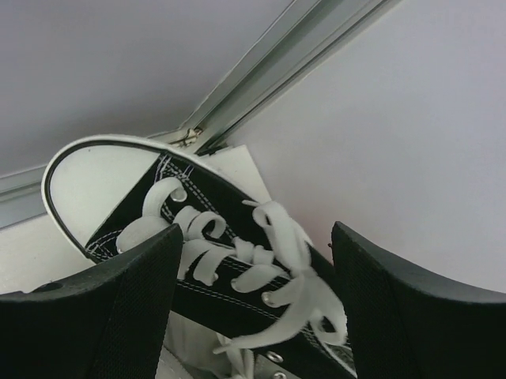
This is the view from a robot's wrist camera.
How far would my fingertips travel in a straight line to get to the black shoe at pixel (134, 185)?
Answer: 0.076 meters.
